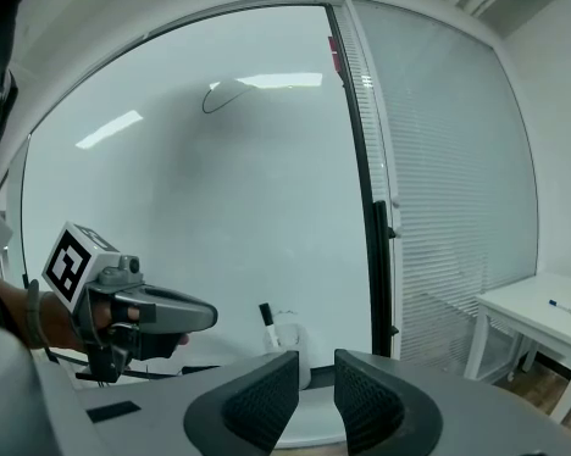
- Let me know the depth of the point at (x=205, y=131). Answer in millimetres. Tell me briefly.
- Around 335 mm.
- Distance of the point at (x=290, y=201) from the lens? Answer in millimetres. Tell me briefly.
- About 321 mm from the camera.
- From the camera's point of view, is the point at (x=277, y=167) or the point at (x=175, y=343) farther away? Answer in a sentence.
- The farther one is the point at (x=277, y=167).
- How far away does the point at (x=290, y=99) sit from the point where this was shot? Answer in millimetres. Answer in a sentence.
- That's 328 mm.
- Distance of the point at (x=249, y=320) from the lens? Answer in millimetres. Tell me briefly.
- 318 mm.
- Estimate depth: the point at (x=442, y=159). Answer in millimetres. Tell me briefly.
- About 584 mm from the camera.
